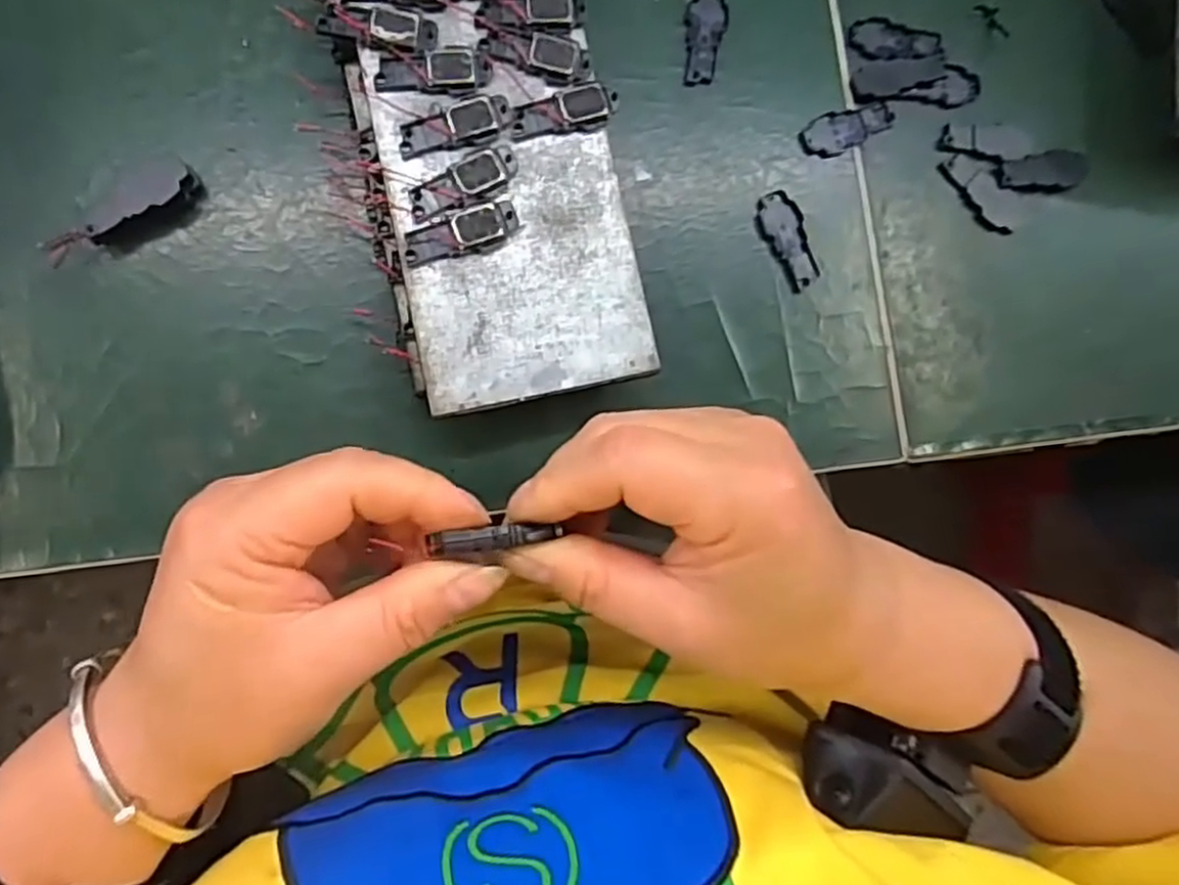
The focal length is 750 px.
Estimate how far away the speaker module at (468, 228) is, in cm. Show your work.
Edges: (404, 250), (518, 218)
True size: about 4.0 cm
Size in the image = sqrt((518 - 404)^2 + (250 - 218)^2) = 118 px
Distance from the camera = focal length * true size / size in the image = 750 * 4.0 / 118 = 25.4 cm
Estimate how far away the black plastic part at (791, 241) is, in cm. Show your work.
Edges: (762, 195), (813, 281)
True size: about 3.9 cm
Size in the image = sqrt((813 - 762)^2 + (281 - 195)^2) = 100 px
Distance from the camera = focal length * true size / size in the image = 750 * 3.9 / 100 = 29.2 cm
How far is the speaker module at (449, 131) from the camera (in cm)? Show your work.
Edges: (399, 142), (511, 110)
True size: about 3.9 cm
Size in the image = sqrt((511 - 399)^2 + (142 - 110)^2) = 116 px
Distance from the camera = focal length * true size / size in the image = 750 * 3.9 / 116 = 25.2 cm
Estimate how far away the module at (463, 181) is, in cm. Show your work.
Edges: (409, 200), (516, 162)
True size: about 3.8 cm
Size in the image = sqrt((516 - 409)^2 + (200 - 162)^2) = 114 px
Distance from the camera = focal length * true size / size in the image = 750 * 3.8 / 114 = 25.0 cm
